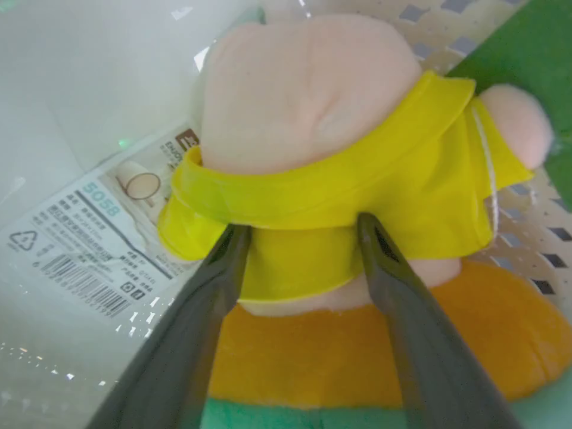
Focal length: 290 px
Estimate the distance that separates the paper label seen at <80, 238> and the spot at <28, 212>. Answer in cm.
2.0

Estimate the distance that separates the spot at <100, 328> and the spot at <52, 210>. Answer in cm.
6.6

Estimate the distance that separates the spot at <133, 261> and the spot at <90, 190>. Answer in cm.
3.7

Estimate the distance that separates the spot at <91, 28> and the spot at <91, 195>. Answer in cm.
6.0

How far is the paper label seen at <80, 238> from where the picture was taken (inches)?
5.0

